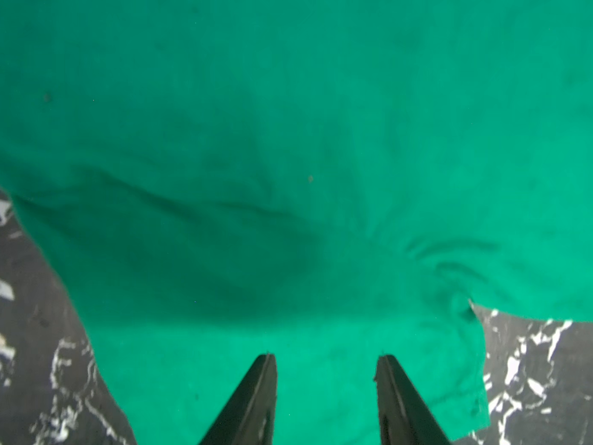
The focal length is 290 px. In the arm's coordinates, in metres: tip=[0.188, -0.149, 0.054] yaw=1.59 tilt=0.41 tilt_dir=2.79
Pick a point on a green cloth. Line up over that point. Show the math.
Green cloth: pixel (293, 153)
Going straight down, the gripper lands at: (315, 310)
Offset right in the image ≈ -0.010 m
Offset up in the image ≈ 0.070 m
Image right, in the arm's axes = (cos(yaw), sin(yaw)) = (cos(1.59), sin(1.59)) = (-0.019, 1.000)
Image up, in the arm's axes = (-sin(yaw), cos(yaw)) = (-1.000, -0.019)
Move = offset right × image right + offset up × image up = -0.010 × (-0.019, 1.000) + 0.070 × (-1.000, -0.019) = (-0.070, -0.011) m
New position = tip + move = (0.188, -0.149) + (-0.070, -0.011) = (0.118, -0.160) m
Distance to move = √((-0.070)² + (-0.011)²) = 0.071 m
Lined up to begin with (within 0.02 m)? 0.071 ≥ 0.02, so no
